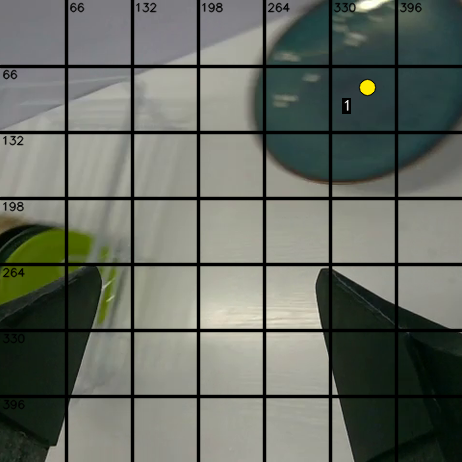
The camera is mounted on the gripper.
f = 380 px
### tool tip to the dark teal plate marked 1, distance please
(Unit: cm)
Roughly 31.6 centimetres

